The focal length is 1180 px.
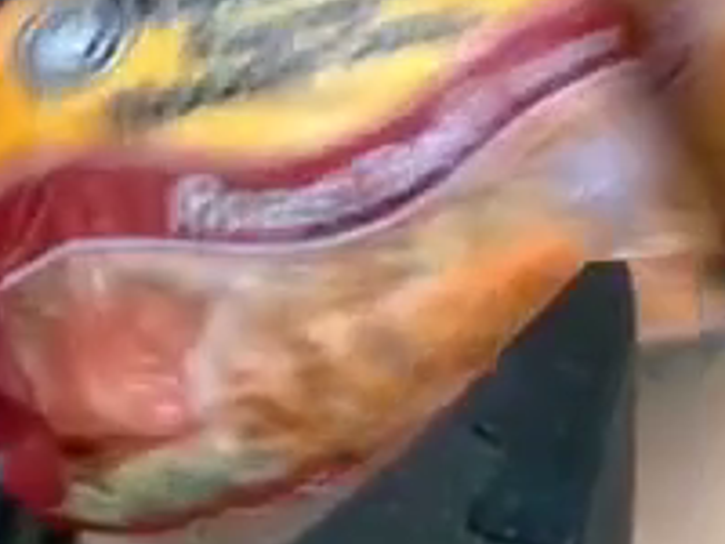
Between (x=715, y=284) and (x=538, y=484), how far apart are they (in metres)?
0.166

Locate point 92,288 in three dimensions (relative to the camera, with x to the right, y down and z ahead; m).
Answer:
(-0.049, 0.002, 0.232)

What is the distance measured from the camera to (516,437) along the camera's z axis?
0.072 m

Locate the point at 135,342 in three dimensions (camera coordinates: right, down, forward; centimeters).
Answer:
(-4.0, 1.2, 22.9)

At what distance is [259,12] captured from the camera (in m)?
0.233

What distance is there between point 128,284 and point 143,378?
0.018m

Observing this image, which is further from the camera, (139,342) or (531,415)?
(139,342)

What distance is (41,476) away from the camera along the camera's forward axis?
0.238m

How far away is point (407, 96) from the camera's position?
22.6cm

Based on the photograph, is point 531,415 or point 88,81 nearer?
point 531,415

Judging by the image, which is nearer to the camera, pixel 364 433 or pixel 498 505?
pixel 498 505

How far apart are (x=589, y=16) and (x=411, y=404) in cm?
8.3

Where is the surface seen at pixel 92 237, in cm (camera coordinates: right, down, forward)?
(-4.9, -0.7, 23.4)

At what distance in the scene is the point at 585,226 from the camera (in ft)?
0.705

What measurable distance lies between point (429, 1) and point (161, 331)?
0.264ft

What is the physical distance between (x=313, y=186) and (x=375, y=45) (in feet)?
0.100

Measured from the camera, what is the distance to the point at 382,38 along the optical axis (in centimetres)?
23.0

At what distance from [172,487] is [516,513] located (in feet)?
0.573

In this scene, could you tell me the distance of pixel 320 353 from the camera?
0.721 feet

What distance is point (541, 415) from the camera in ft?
0.244

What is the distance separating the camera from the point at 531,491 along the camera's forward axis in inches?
2.56
